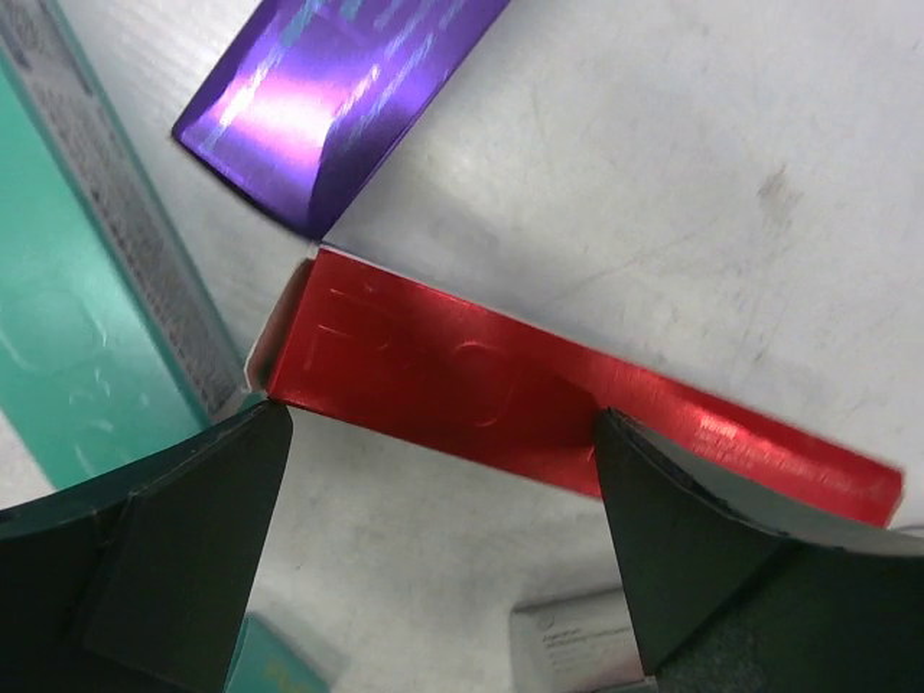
If the camera had to dodge the teal carton @ [120, 364], which way should it dodge, right or left? right
Assuming x increases rightward, does the shiny purple carton @ [322, 83] have a larger x-coordinate than the image's centre pixel? no
